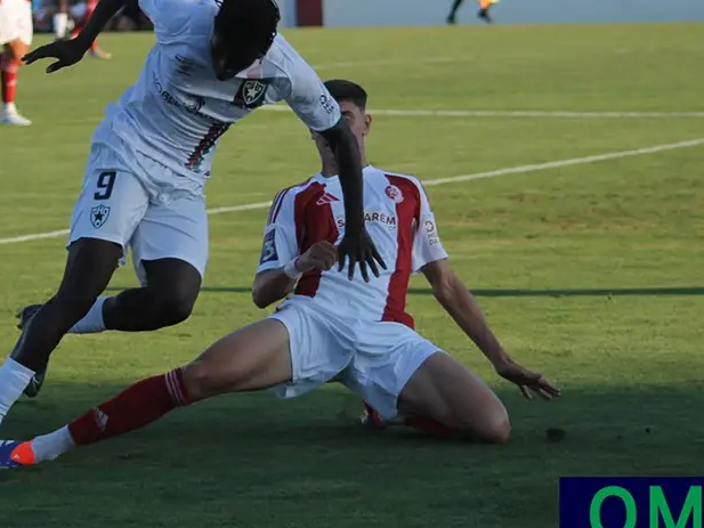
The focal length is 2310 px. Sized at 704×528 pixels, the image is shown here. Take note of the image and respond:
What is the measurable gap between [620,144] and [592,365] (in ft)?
31.7

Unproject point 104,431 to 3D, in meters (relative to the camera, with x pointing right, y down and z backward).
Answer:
(-0.75, 0.51, -6.97)

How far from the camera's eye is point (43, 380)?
323 inches

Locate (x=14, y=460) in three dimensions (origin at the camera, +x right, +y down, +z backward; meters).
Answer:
(-0.99, 0.58, -6.76)

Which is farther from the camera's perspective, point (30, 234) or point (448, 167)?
point (448, 167)

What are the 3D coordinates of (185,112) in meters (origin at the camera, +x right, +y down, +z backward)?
(-0.52, -0.48, -7.25)

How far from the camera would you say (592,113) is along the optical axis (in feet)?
69.3

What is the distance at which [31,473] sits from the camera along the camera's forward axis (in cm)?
672

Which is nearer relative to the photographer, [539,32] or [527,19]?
[539,32]

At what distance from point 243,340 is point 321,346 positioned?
0.26 m

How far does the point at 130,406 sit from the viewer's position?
704 cm

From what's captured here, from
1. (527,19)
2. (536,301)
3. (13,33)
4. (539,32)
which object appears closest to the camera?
(536,301)

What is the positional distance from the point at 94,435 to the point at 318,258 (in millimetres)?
864

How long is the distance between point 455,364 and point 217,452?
2.61 ft

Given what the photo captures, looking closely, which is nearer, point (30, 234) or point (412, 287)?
point (412, 287)

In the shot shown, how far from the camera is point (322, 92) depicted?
6891 mm

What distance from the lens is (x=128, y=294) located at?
764 centimetres

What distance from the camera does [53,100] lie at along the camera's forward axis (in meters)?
24.2

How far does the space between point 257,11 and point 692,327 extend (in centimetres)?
339

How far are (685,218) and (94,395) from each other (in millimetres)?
6015

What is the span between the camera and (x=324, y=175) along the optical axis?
764cm

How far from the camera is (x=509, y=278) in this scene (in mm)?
10983

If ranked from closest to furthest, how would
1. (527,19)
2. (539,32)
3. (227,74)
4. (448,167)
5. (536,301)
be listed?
(227,74) → (536,301) → (448,167) → (539,32) → (527,19)
